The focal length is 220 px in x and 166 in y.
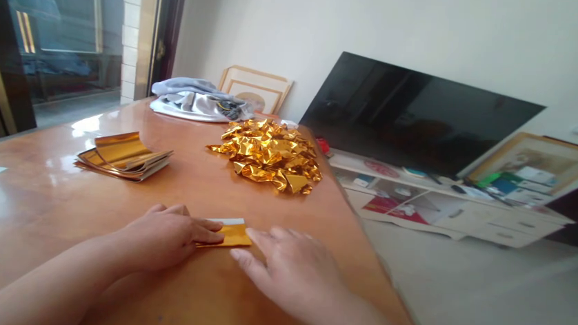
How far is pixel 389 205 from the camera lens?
2.07 meters

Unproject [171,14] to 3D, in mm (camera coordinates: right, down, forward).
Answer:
(-606, -1026, 980)

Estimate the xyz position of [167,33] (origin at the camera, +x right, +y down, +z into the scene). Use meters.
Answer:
(-0.657, -0.933, 1.027)

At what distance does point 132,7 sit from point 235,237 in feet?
5.18

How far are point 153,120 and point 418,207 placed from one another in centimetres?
224.4

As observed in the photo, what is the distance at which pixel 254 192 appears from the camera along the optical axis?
514 mm

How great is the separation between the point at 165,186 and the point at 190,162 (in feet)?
0.48

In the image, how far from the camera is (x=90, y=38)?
8.228 feet

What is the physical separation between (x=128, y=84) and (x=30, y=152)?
3.874 feet

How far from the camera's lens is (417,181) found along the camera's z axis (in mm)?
1816

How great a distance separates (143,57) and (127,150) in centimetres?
137.5

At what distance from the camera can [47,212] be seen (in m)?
0.27

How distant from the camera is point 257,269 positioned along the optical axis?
0.882ft

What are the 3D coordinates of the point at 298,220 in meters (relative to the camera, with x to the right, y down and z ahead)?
(0.012, 0.152, 0.464)

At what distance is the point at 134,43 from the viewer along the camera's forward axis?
3.461ft

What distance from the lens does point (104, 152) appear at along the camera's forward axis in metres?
0.39

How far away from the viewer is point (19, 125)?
49.6 centimetres
